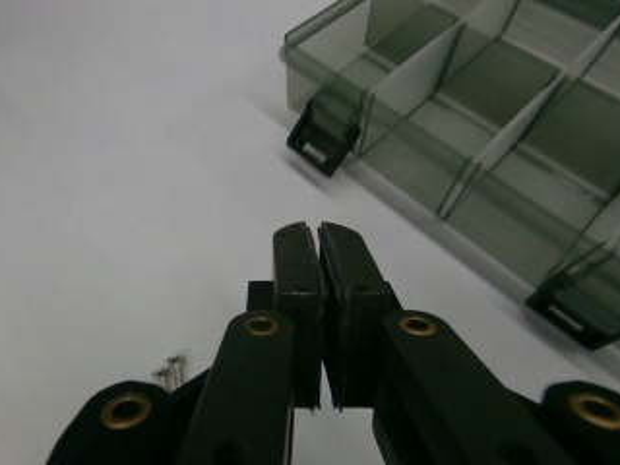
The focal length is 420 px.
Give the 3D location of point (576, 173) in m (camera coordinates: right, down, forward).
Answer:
(0.121, -0.027, 0.201)

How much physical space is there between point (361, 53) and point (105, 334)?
0.632 feet

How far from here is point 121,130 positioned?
0.207 m

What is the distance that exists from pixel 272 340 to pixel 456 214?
0.130 meters

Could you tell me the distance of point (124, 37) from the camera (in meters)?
0.242

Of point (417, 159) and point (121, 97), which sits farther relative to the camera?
point (121, 97)

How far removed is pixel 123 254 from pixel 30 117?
104mm

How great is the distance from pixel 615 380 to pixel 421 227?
8.7cm

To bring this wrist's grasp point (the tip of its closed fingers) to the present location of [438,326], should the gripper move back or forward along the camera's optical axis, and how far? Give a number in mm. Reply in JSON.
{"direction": "back", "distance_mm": 41}

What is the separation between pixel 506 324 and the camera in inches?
6.60

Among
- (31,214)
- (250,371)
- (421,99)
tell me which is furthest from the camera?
(421,99)

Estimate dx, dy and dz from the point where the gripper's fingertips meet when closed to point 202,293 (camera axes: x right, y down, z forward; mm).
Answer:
(-43, 18, 55)

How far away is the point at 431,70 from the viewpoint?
0.653 ft

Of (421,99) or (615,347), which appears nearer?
(615,347)

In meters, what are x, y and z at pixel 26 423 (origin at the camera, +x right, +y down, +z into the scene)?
(-0.101, 0.068, 0.141)

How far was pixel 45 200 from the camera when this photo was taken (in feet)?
0.609

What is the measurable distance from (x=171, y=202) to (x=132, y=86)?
8.3 centimetres

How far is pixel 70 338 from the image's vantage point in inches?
6.16

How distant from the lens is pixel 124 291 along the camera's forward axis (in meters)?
0.167

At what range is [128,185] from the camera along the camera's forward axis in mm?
192

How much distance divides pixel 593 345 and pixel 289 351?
13.8 centimetres

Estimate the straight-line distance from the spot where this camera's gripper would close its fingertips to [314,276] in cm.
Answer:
2.9

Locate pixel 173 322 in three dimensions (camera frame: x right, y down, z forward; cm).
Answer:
(-5.4, 3.5, 16.2)

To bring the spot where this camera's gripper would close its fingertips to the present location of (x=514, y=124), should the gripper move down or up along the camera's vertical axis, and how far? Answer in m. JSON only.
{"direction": "up", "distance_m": 0.046}

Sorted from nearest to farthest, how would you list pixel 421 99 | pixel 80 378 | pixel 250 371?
pixel 250 371 → pixel 80 378 → pixel 421 99

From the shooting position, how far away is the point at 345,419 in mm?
148
